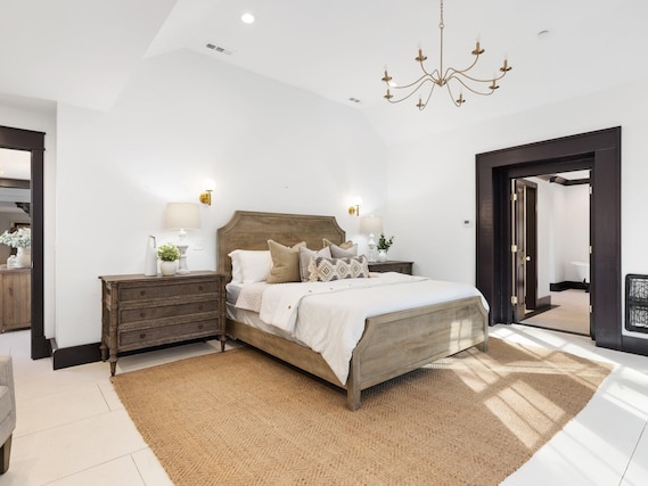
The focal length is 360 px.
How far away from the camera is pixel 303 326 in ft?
9.66

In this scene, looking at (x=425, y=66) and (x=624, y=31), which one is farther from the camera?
(x=425, y=66)

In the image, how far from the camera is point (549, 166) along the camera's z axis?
4782 millimetres

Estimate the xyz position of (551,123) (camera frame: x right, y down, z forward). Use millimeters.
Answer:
(2796, -1473, 4555)

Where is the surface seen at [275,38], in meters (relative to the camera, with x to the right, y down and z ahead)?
(-0.54, -2.24, 3.91)

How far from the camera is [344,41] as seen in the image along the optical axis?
3.99 m

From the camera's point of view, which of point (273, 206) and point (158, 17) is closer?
point (158, 17)

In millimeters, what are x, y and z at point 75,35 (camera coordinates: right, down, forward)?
(-1603, -1337, 2247)

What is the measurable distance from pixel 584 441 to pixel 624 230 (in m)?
2.81

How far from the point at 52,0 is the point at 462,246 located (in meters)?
5.22

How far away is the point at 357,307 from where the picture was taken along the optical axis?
104 inches

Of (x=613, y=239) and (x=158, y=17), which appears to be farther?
(x=613, y=239)

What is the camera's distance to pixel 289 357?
3.15 meters

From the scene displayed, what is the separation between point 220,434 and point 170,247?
2.04m

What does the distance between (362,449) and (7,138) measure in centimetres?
425

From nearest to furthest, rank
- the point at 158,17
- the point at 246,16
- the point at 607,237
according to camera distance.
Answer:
the point at 158,17 → the point at 246,16 → the point at 607,237

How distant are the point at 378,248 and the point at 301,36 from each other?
334 centimetres

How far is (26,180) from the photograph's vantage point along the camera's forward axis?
6.24 m

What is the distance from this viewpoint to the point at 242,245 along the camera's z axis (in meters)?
4.47

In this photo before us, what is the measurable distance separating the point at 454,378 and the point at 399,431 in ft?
3.66

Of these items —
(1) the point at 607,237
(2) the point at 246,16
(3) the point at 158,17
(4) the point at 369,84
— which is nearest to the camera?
(3) the point at 158,17

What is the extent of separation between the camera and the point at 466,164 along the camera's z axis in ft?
17.8

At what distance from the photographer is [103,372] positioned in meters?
3.23
